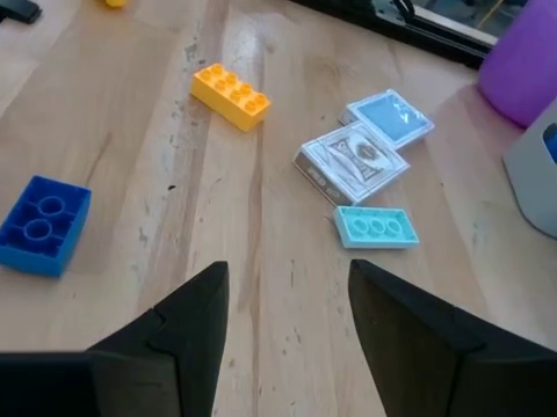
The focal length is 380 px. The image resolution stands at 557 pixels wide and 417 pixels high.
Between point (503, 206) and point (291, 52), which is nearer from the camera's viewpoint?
point (503, 206)

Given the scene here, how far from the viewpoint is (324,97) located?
1.313ft

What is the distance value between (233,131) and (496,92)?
409 mm

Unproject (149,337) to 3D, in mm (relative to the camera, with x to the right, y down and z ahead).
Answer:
(-21, 21, 61)

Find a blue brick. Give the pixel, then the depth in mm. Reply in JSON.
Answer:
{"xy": [41, 225], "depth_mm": 185}

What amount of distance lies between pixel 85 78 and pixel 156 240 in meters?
0.159

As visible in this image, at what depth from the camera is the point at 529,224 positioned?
1.309ft

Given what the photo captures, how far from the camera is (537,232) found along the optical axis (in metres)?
0.395

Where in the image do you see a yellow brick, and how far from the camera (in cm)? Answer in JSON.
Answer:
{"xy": [230, 94], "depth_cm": 31.2}

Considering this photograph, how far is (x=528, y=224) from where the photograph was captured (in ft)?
1.306

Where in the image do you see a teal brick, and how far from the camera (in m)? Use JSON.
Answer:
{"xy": [377, 226], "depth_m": 0.297}

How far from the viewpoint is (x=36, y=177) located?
0.647ft

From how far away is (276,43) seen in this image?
17.14 inches

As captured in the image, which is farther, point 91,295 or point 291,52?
point 291,52

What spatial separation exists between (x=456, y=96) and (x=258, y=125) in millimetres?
334

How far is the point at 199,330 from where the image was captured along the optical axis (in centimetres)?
6.9

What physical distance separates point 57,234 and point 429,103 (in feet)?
1.471

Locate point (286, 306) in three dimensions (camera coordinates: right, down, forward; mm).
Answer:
(4, 61, 235)

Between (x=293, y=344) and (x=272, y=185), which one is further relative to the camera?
(x=272, y=185)

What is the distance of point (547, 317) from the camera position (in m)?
0.321
